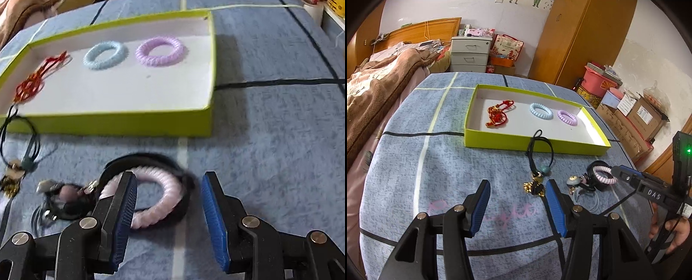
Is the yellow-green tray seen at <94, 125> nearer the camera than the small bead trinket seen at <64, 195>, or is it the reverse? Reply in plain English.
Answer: Of the two, the yellow-green tray seen at <94, 125> and the small bead trinket seen at <64, 195>, the one nearest the camera is the small bead trinket.
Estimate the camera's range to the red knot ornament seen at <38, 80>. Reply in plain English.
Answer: The estimated depth of the red knot ornament seen at <38, 80> from the camera is 260 millimetres.
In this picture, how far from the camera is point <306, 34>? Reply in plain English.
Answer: Seen from the camera, point <306, 34> lies at a depth of 223 millimetres.
